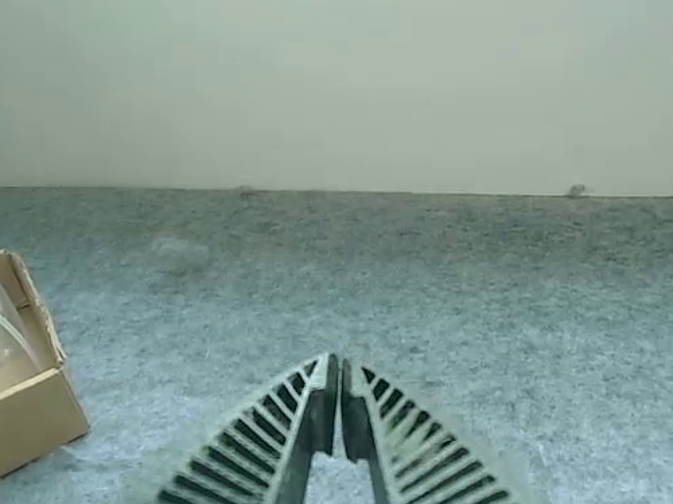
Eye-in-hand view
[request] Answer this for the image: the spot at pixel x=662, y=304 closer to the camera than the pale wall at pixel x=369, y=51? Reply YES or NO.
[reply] YES
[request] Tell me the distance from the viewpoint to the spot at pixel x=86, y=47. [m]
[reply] Around 0.504 metres
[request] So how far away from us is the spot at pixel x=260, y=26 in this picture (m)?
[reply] Around 0.448 metres
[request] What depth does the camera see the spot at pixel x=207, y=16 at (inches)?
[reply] Around 18.0 inches
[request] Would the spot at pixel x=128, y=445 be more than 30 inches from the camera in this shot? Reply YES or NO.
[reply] NO
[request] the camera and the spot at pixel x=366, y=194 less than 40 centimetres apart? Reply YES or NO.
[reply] NO
